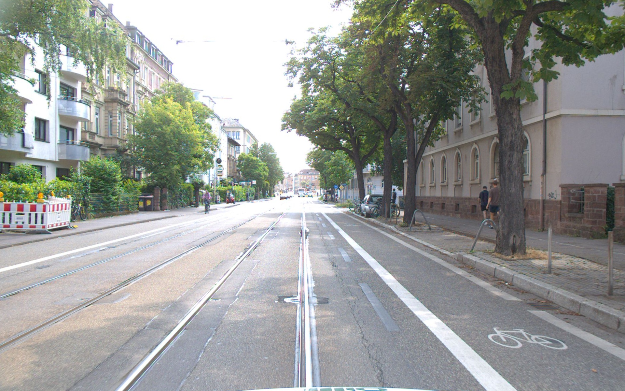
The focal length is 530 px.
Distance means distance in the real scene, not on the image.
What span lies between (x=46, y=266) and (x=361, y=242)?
895 cm

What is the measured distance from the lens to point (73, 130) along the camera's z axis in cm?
3908

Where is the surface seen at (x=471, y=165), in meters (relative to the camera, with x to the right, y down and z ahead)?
(8.27, -1.39, 28.22)

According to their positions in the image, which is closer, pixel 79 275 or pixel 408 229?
pixel 79 275

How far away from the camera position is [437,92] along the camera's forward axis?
22.8 m

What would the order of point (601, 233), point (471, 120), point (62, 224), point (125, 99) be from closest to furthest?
point (601, 233) < point (62, 224) < point (471, 120) < point (125, 99)

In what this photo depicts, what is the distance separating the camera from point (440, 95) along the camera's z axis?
23.1m

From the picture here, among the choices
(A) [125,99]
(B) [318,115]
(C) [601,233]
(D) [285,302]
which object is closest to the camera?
(D) [285,302]

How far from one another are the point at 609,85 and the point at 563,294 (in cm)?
1330

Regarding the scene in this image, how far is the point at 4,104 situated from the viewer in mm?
21583

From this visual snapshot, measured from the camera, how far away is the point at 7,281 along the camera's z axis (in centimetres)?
913

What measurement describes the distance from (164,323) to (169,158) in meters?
38.8

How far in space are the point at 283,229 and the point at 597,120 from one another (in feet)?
40.5

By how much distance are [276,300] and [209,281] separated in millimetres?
1951

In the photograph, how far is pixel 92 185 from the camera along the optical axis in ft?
97.6

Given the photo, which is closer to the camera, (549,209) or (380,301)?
(380,301)

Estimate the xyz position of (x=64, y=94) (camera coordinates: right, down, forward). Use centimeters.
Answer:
(-1901, -704, 3949)

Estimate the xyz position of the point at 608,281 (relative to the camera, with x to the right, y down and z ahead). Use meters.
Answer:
(4.88, 1.43, 8.84)

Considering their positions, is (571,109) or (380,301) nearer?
(380,301)

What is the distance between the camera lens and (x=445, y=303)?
24.9 ft

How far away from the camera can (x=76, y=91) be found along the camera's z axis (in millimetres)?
39281

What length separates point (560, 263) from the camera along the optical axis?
1086 centimetres

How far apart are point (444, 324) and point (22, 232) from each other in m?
18.2
